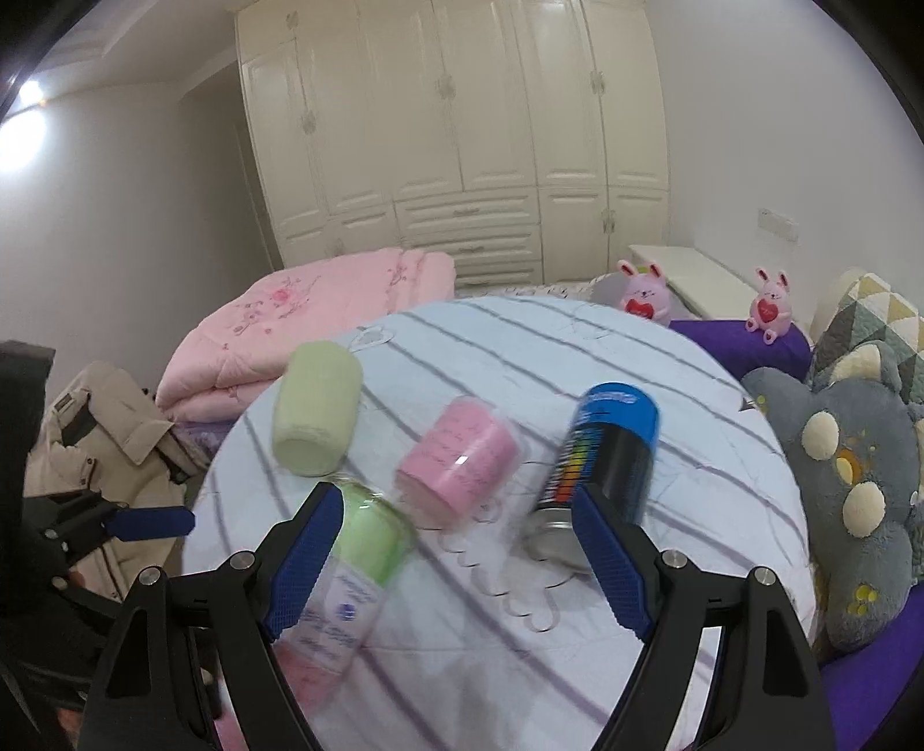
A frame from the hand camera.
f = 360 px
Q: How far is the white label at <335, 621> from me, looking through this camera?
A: 13.7 centimetres
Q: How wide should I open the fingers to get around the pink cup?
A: 7.8 centimetres
